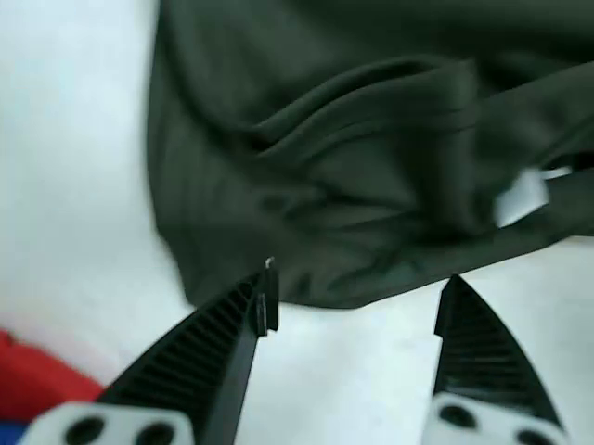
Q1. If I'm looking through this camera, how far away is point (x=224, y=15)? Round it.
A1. Point (x=224, y=15) sits about 16 cm away.

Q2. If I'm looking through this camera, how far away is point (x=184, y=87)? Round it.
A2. Point (x=184, y=87) sits about 17 cm away.

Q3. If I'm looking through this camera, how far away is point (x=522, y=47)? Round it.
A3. Point (x=522, y=47) sits about 15 cm away.

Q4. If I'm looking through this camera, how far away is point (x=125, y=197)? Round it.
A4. Point (x=125, y=197) sits about 18 cm away.

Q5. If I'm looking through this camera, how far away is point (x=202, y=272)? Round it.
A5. Point (x=202, y=272) sits about 20 cm away.

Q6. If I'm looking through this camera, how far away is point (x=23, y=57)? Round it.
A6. Point (x=23, y=57) sits about 16 cm away.

